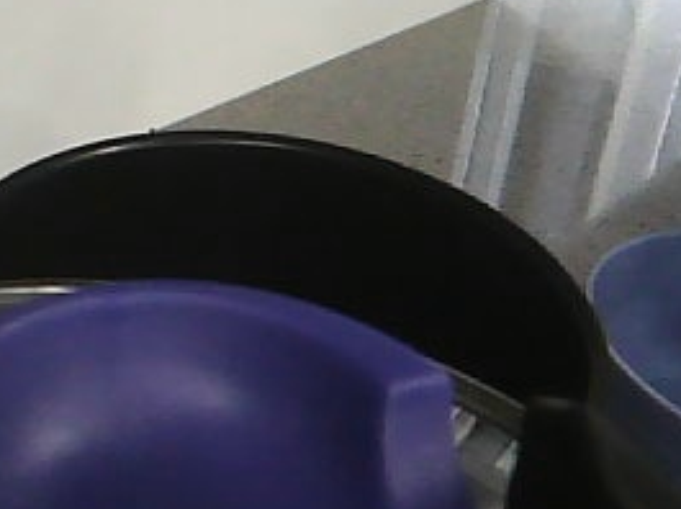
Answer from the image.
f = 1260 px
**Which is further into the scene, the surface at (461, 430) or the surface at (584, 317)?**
The surface at (584, 317).

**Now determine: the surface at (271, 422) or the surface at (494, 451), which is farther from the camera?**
The surface at (494, 451).

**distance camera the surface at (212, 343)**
Roughly 112 mm.

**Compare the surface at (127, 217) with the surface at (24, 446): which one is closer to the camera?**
The surface at (24, 446).

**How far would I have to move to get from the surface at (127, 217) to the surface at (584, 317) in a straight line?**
Roughly 147 mm.

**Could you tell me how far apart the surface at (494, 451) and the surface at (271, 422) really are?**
Roughly 117 mm.

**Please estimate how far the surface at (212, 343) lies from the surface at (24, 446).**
Roughly 19 mm.

